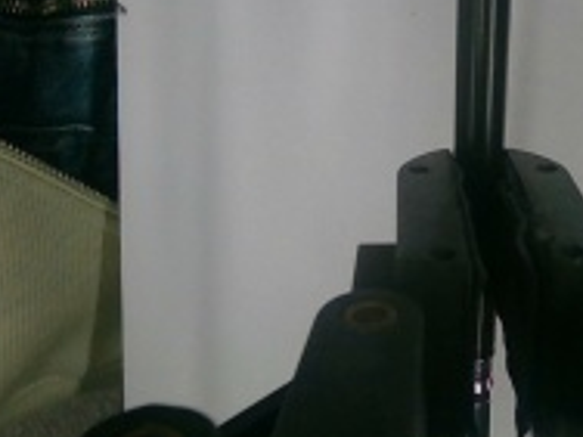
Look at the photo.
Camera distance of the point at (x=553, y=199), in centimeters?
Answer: 7.9cm or so.
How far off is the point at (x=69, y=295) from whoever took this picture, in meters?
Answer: It's roughly 0.290m from the lens.
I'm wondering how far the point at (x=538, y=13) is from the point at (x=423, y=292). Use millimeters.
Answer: Just about 178mm.
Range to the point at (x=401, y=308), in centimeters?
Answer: About 6.8cm.
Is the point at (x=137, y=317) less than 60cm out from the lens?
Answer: Yes
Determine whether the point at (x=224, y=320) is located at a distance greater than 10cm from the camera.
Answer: Yes
